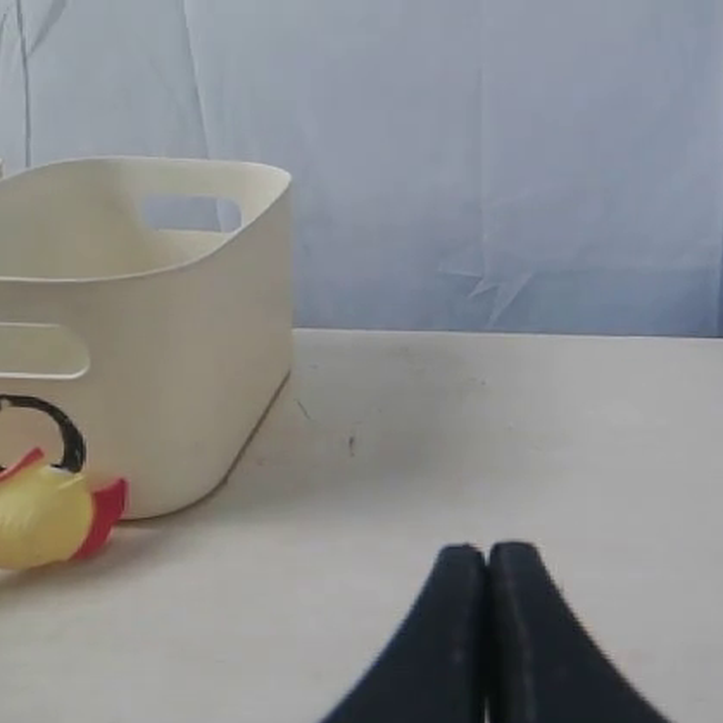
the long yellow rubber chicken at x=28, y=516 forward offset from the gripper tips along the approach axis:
26.3 centimetres
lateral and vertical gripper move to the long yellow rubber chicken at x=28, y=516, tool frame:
Left by 21.6 centimetres and down by 13.4 centimetres
